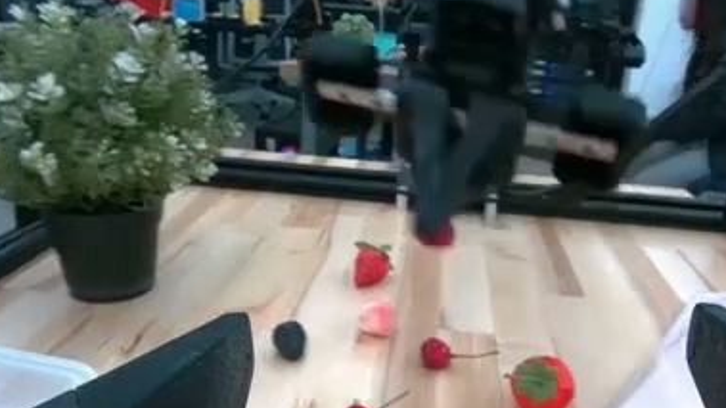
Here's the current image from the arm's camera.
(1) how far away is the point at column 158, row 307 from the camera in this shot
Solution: 51.5 centimeters.
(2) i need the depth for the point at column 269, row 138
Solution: I'd estimate 339.2 centimeters.
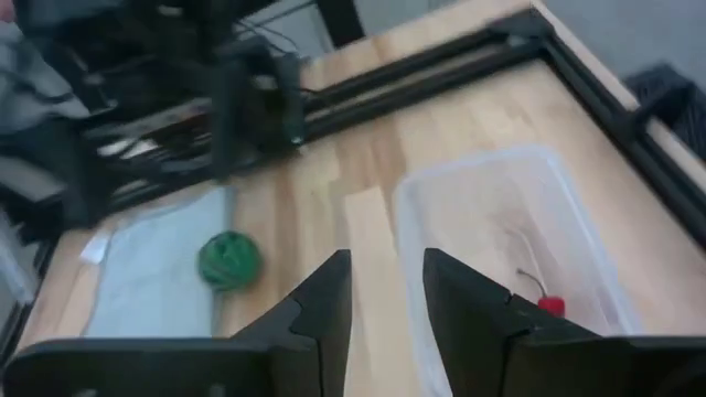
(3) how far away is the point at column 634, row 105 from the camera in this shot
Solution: 31.8 centimeters.
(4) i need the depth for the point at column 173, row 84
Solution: I'd estimate 23.8 centimeters.
